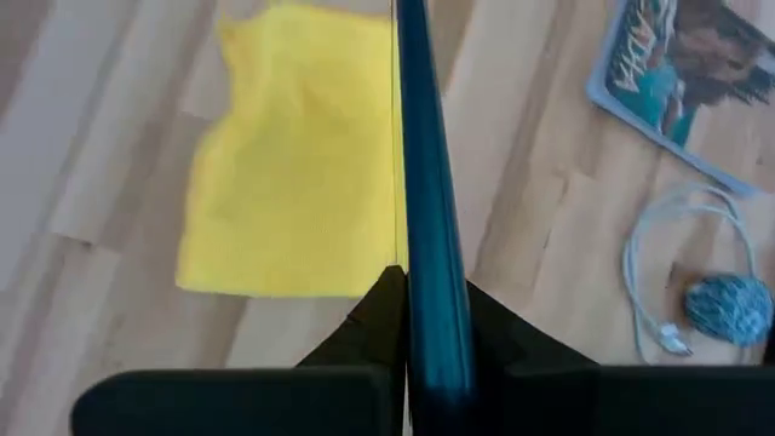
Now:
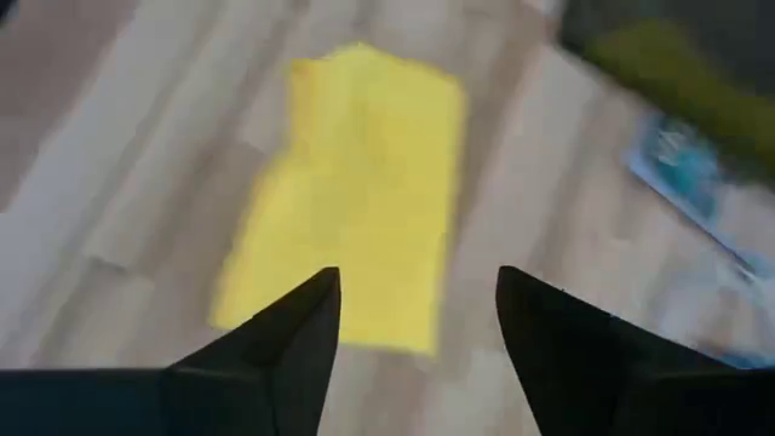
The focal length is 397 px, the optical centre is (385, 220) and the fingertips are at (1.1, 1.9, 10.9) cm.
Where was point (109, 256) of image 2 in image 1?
[75, 232]
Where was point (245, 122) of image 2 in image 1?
[185, 92]
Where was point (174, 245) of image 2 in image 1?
[135, 216]
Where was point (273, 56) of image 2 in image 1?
[201, 22]
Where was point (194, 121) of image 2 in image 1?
[136, 96]
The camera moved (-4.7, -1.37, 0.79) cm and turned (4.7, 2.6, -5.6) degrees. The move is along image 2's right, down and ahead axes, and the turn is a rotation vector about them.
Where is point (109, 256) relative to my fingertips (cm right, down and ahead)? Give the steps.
In image 1: (75, 232)
Lens distortion: small
Without the rotation = (75, 232) rotated by (-4.7, -2.6, 5.6) degrees = (43, 233)
Parallax in x = 43 - 109 = -66 px
Pixels from centre = 43 - 385 = -342 px
Depth = (focal length · move right - pixels from centre · move ahead) / parallax = (397 · (-4.7) - (-342) · 0.79) / (-66) = (-1865.9 - (-270.18)) / (-66) = -1595.72 / (-66) = 24.2 cm
Right of the camera ≈ -17.0 cm
Down from the camera ≈ 2.2 cm
From the fingertips = (right, down, depth) - fingertips = (-17.0, 2.2, 24.2) - (1.1, 1.9, 10.9) = (-18.1, 0.3, 13.3) cm
Between the fingers? no
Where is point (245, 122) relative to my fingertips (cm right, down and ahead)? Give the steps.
In image 1: (185, 92)
Lens distortion: small
Without the rotation = (185, 92) rotated by (-4.7, -2.6, 5.6) degrees = (179, 105)
Parallax in x = 179 - 245 = -66 px
Pixels from centre = 179 - 385 = -206 px
Depth = (focal length · move right - pixels from centre · move ahead) / parallax = (397 · (-4.7) - (-206) · 0.79) / (-66) = (-1865.9 - (-162.74)) / (-66) = -1703.16 / (-66) = 25.8 cm
Right of the camera = (x - centre x) · depth / focal length = (245 - 385) · 25.8 / 397 = -9.1 cm
Down from the camera = (y - centre y) · depth / focal length = (122 - 220) · 25.8 / 397 = -6.4 cm
From the fingertips = (right, down, depth) - fingertips = (-9.1, -6.4, 25.8) - (1.1, 1.9, 10.9) = (-10.2, -8.3, 14.9) cm
Between the fingers? no
